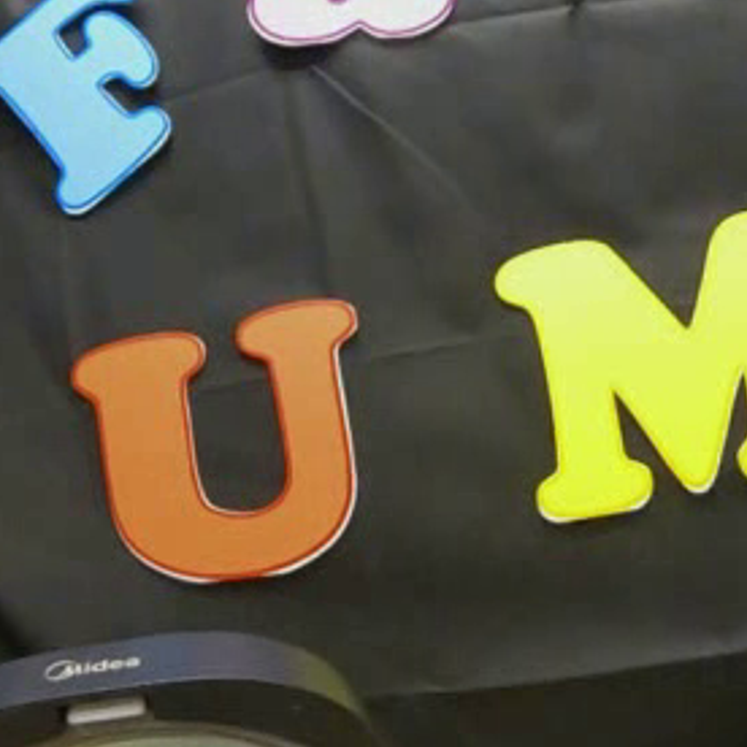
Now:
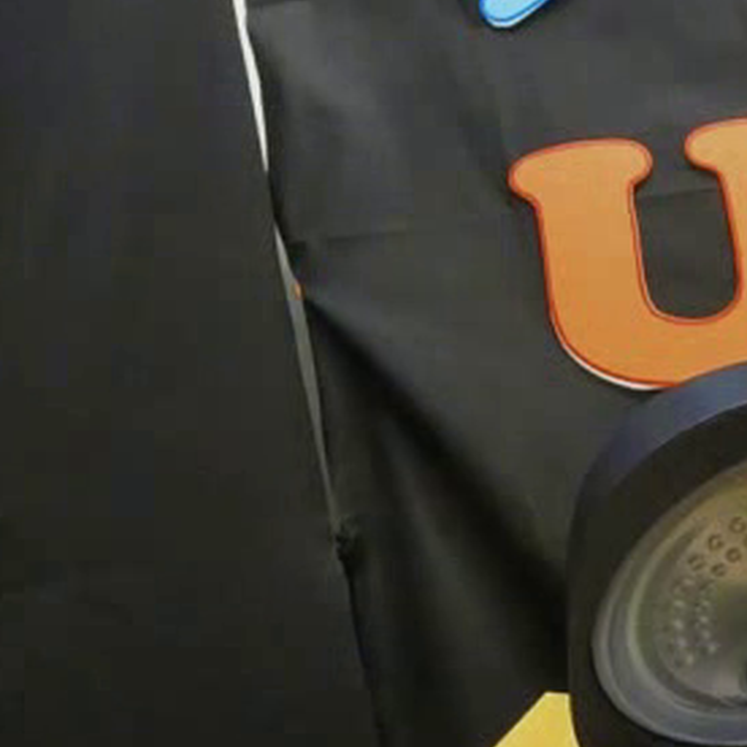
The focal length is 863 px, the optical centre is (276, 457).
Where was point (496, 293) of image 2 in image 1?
[62, 491]
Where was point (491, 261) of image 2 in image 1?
[56, 459]
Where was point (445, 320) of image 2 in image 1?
[10, 513]
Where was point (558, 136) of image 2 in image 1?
[118, 330]
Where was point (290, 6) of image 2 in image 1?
out of view
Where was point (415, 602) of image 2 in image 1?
out of view
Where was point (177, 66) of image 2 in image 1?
out of view
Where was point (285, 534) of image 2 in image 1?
out of view
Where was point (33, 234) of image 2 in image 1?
out of view
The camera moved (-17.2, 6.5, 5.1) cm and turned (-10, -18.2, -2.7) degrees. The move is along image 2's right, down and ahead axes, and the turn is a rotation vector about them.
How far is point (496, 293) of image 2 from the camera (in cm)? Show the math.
Match in image 1: (62, 491)
Lens distortion: too large to triangulate
Estimated depth ≈ 88.1 cm
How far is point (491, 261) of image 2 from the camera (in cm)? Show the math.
Match in image 1: (56, 459)
Lens distortion: too large to triangulate
Estimated depth ≈ 88.0 cm
